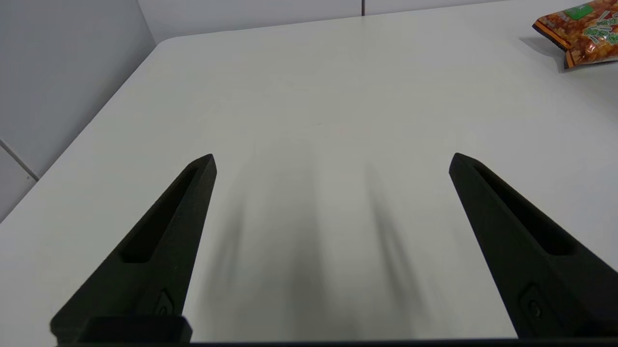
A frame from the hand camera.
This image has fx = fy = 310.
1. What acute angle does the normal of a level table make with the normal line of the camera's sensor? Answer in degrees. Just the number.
48
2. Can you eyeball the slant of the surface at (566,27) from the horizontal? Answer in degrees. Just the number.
56
